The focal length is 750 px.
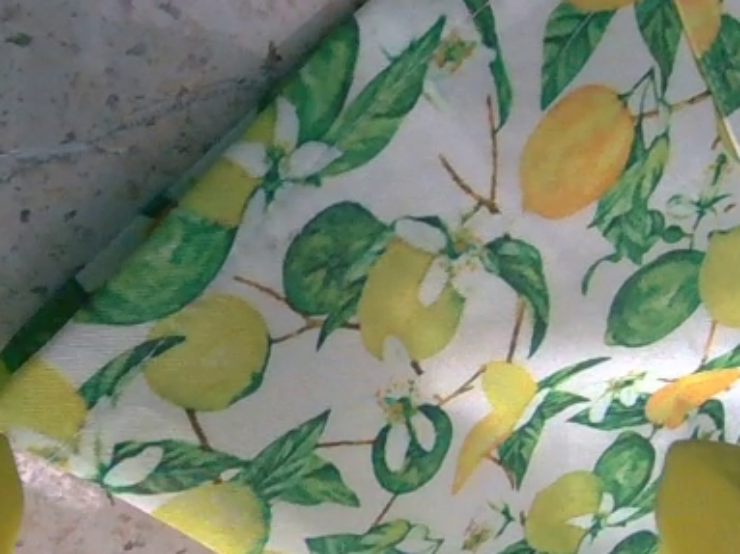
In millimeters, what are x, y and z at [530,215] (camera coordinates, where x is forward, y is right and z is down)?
(134, 28, -11)

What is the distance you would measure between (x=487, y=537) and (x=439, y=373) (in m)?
0.050

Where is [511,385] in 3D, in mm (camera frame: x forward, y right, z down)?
(150, 27, 21)

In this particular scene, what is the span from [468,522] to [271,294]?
7.7 cm

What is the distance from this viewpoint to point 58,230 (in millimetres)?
99

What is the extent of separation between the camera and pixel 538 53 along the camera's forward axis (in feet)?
0.409

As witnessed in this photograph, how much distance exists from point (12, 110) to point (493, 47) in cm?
7.2

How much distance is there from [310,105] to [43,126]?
0.036 meters

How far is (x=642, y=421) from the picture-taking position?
0.177m

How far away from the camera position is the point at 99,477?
0.361ft

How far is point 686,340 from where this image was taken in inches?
6.27

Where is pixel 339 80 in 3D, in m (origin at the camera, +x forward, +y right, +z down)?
(0.106, -0.004, -0.028)

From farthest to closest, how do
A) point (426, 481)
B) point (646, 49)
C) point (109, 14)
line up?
point (426, 481) → point (646, 49) → point (109, 14)

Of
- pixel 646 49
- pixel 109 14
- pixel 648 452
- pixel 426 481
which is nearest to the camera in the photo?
pixel 109 14

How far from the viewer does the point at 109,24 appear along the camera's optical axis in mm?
90

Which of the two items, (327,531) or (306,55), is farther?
(327,531)

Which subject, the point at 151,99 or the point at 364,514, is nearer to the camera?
the point at 151,99

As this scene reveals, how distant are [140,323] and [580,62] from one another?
0.083 meters

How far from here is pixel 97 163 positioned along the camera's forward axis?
9.7 centimetres

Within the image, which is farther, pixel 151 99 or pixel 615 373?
pixel 615 373

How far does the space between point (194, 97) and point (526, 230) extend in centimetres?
6.4

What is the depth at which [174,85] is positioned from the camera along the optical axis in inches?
3.84

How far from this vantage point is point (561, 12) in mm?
121
